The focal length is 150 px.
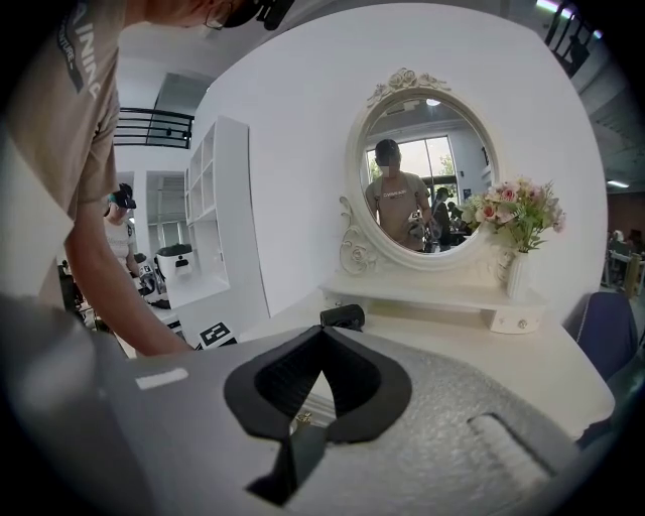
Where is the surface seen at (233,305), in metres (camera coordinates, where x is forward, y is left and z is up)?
(0.851, 0.553, -0.322)

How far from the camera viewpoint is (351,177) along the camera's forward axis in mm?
511

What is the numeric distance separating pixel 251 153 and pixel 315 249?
0.82 meters

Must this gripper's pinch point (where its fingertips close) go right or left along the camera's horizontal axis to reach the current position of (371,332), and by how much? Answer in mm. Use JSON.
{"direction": "right", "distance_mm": 147}

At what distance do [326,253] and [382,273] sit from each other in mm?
262

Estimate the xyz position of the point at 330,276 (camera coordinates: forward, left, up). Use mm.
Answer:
(691, -38, -102)

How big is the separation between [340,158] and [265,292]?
3.139ft

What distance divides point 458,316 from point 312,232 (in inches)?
25.33

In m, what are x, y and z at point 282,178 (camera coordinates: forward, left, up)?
(0.748, 0.207, 0.401)

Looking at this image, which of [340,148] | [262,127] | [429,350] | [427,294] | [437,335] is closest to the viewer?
[429,350]

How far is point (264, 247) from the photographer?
3.119ft

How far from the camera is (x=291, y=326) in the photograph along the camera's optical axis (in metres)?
0.47

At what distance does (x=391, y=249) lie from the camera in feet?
1.59

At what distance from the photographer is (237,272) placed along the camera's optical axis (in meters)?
0.88

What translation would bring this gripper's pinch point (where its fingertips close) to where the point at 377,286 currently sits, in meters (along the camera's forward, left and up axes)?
(0.374, -0.190, -0.054)

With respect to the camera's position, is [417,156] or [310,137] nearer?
[417,156]

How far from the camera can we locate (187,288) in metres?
0.86

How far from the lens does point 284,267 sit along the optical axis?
0.87 meters

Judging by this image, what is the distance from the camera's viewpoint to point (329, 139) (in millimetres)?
548

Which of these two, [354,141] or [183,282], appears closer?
[354,141]

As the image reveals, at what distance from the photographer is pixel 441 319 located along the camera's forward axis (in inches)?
14.65

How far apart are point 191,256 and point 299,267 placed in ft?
5.56

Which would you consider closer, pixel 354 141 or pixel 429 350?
pixel 429 350

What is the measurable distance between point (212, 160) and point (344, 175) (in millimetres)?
845

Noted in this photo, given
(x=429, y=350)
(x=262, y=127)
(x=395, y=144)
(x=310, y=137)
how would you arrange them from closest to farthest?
(x=429, y=350) → (x=395, y=144) → (x=310, y=137) → (x=262, y=127)

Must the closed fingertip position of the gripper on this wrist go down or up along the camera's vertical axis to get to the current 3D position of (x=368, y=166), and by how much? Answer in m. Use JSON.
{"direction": "up", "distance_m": 0.369}

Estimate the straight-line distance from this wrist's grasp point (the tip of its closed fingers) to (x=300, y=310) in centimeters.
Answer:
48.6
